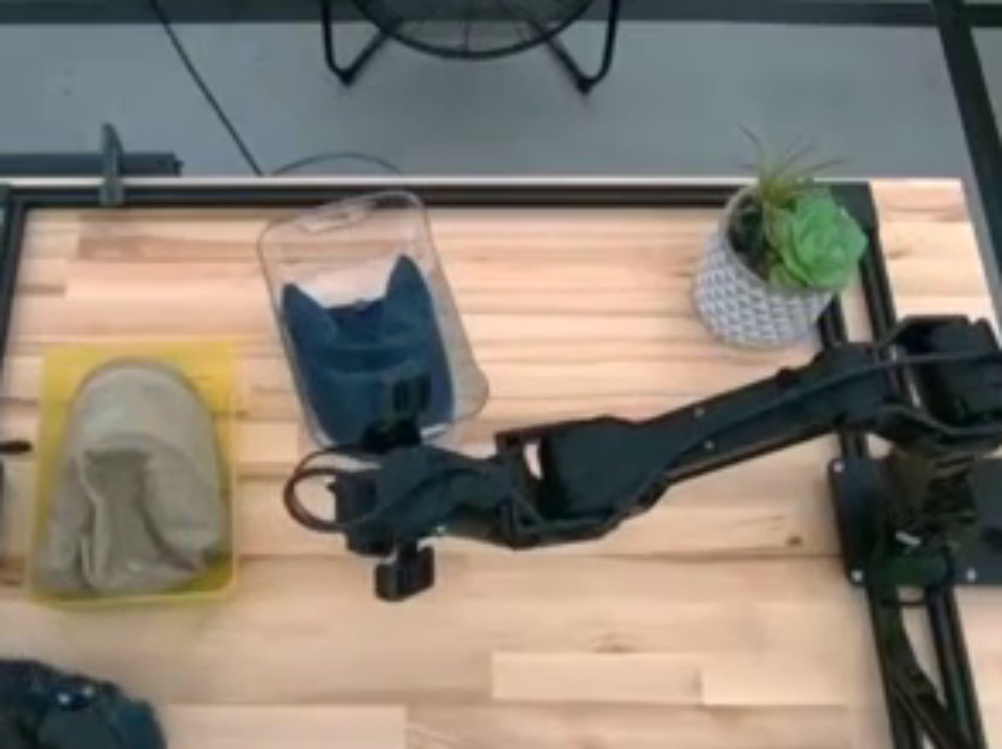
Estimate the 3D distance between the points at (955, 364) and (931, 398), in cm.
2.6
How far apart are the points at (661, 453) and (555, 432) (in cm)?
7.4
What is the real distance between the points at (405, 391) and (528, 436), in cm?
11.3
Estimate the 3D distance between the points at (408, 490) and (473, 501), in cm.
4.4
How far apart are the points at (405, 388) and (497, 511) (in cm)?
13.4
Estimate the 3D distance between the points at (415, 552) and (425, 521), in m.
0.159
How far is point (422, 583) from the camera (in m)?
0.869
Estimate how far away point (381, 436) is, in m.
0.851
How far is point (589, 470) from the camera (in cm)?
73.4
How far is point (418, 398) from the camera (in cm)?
84.4
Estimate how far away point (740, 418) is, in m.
0.698
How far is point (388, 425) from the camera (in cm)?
84.7
